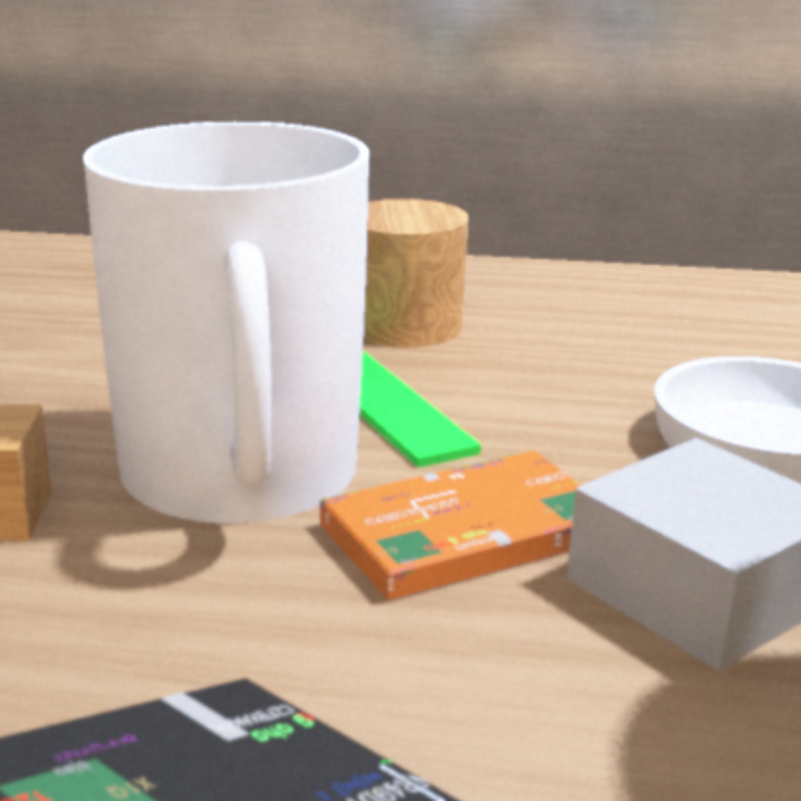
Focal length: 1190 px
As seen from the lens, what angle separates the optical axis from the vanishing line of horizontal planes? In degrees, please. 25°
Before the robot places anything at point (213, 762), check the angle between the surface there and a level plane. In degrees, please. 21°
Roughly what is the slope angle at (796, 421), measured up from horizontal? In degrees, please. 0°
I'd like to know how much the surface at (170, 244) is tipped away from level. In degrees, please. 90°
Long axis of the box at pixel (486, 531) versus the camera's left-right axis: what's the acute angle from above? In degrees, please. 28°
